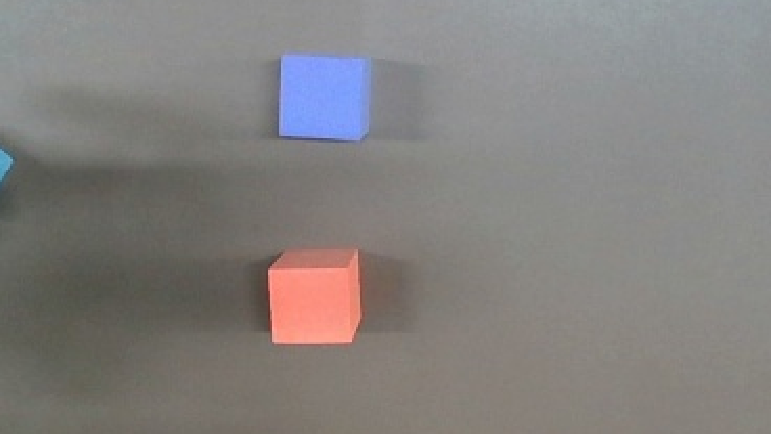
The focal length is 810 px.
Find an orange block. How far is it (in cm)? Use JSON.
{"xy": [313, 284], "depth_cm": 62.2}
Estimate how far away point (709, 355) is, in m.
0.682
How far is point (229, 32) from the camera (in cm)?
64.5
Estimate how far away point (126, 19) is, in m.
0.646
